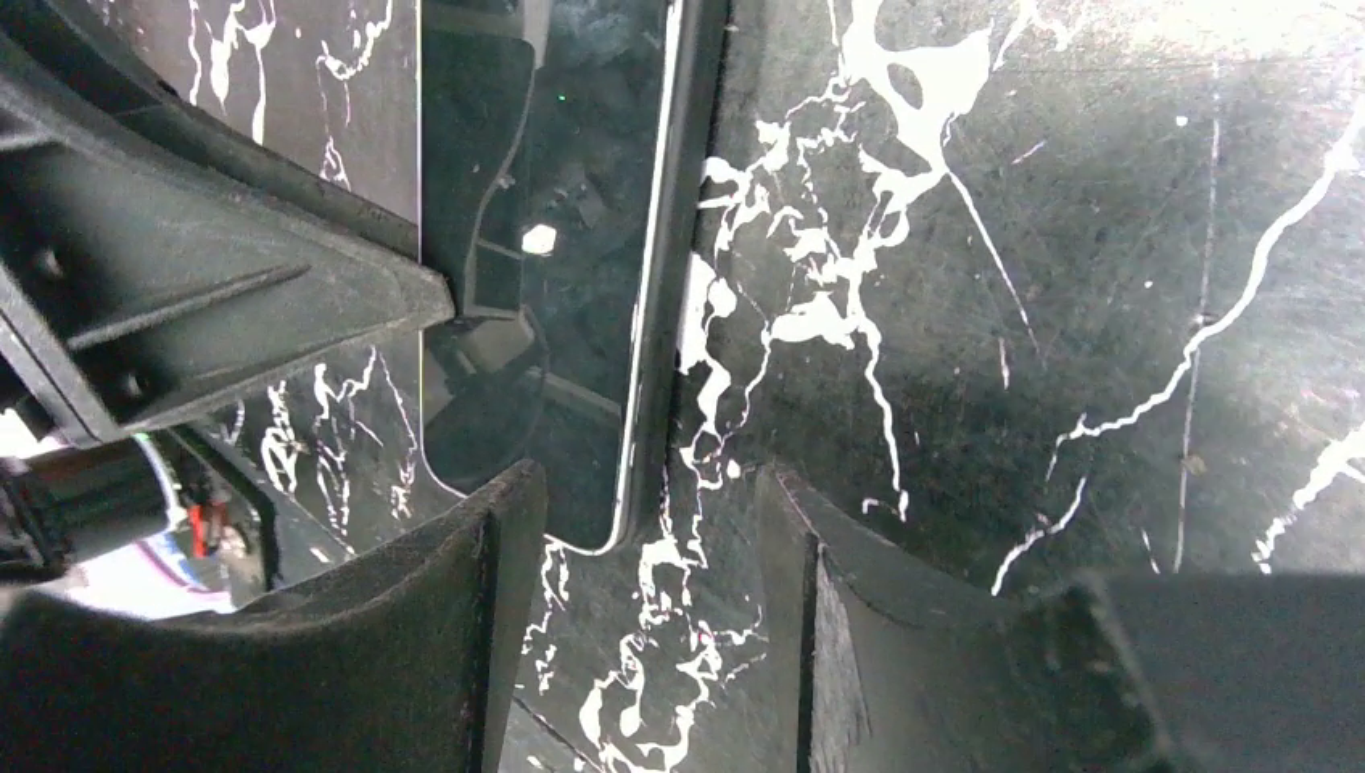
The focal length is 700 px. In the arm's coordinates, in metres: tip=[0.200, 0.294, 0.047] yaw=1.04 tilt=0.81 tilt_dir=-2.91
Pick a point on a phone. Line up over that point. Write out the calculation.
Phone: at (565, 81)
Where the gripper would land: (726, 430)
Error right in the picture ≈ -0.034 m
Error up in the picture ≈ 0.081 m
Picture right, in the arm's axes = (cos(yaw), sin(yaw)) = (cos(1.04), sin(1.04)) = (0.506, 0.862)
Picture up, in the arm's axes = (-sin(yaw), cos(yaw)) = (-0.862, 0.506)
Move = error right * picture right + error up * picture up = -0.034 * (0.506, 0.862) + 0.081 * (-0.862, 0.506) = (-0.087, 0.012) m
Goal = tip + move = (0.200, 0.294) + (-0.087, 0.012) = (0.113, 0.306) m
Length of the move = sqrt((-0.087)^2 + 0.012^2) = 0.088 m
Lined up to begin with (within 0.02 m)? 0.088 >= 0.02, so no
